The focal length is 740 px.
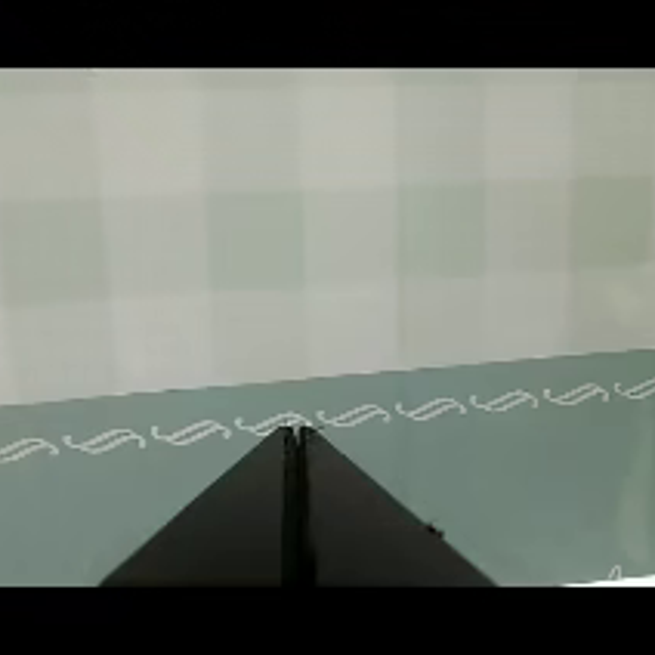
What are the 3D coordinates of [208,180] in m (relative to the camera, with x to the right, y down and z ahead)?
(-0.047, -0.058, 0.293)

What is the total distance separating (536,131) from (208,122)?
13.8cm

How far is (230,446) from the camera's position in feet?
1.02

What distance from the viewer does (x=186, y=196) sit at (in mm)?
292

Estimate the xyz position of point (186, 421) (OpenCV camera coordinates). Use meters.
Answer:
(-0.058, 0.039, 0.306)

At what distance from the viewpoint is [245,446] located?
313 millimetres

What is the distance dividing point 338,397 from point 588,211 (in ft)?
0.45

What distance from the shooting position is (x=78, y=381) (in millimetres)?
294

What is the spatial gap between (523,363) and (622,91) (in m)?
0.12

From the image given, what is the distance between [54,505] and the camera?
0.984 ft

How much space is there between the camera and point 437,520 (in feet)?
1.11

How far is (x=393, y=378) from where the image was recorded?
0.32 meters

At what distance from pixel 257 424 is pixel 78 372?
0.08m

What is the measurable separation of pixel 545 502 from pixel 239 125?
0.22 metres

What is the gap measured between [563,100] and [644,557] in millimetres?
221

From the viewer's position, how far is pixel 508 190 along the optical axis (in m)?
0.32

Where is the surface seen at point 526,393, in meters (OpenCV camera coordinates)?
(0.090, 0.030, 0.337)

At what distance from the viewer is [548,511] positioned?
1.146 ft
